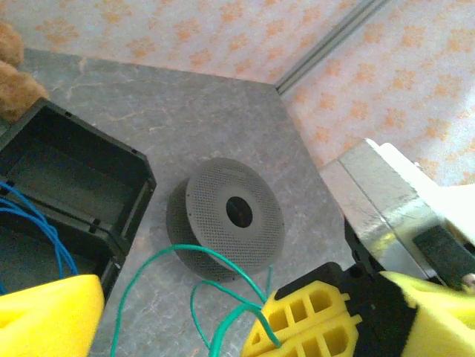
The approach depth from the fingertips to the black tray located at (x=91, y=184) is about 29.8 centimeters.
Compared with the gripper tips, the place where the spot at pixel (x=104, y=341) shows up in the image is lower.
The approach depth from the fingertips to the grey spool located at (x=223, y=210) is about 32.2 centimeters.
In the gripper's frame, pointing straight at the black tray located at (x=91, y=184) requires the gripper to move down.
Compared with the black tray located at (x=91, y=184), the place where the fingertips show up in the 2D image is lower.
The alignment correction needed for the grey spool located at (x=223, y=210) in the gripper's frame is 2.2 centimeters to the left and 17.1 centimeters down.
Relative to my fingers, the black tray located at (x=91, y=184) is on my left.
